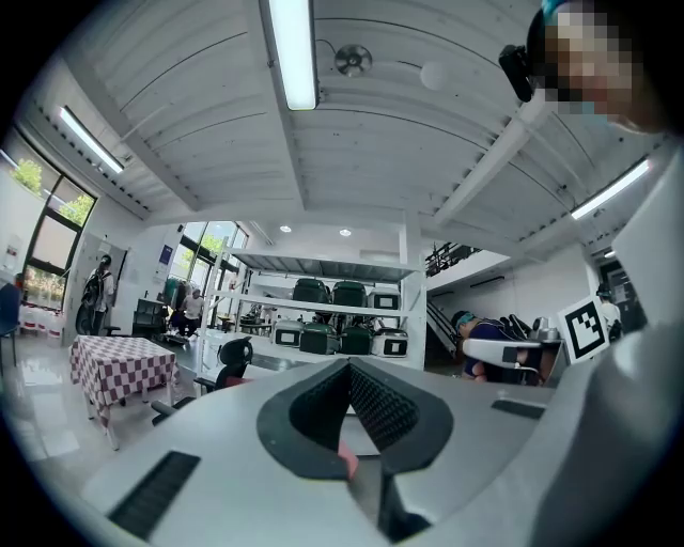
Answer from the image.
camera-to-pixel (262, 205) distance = 2.0 m
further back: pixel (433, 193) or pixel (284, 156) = Pixel (433, 193)
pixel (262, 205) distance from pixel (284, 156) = 1.0 m
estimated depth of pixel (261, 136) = 1.2 m
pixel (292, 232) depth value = 6.1 m
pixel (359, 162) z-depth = 1.5 m
